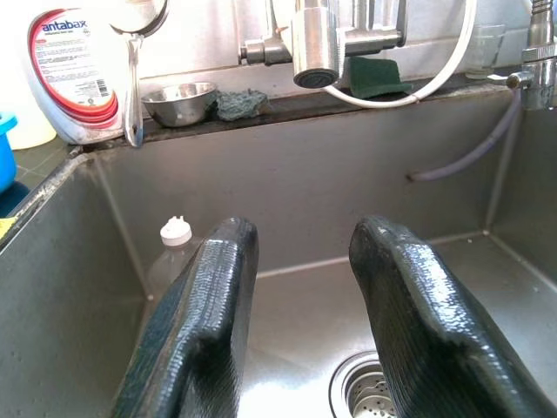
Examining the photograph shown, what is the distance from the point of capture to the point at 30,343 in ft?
0.75

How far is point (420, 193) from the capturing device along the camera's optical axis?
1.578 ft

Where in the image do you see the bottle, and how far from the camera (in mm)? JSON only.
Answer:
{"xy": [175, 247], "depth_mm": 337}

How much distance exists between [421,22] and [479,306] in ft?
1.50

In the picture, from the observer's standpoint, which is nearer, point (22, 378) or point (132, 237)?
point (22, 378)

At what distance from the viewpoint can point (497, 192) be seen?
0.49 m

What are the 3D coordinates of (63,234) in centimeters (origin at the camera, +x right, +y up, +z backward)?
(-18.6, -2.3, -29.3)

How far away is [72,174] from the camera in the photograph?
333 mm

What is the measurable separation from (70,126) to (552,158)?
540mm

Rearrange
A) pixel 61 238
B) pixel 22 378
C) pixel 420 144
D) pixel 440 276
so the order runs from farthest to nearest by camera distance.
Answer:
1. pixel 420 144
2. pixel 61 238
3. pixel 22 378
4. pixel 440 276

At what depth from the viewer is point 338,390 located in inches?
14.27

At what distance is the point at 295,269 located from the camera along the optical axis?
1.668 ft

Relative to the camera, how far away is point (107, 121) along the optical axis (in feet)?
1.20

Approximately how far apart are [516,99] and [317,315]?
370 millimetres

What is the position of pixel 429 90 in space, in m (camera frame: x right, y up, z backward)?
(0.176, 0.139, -0.406)

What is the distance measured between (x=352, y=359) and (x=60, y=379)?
285mm

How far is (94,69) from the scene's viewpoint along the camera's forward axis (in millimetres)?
345

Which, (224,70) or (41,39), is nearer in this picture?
(41,39)
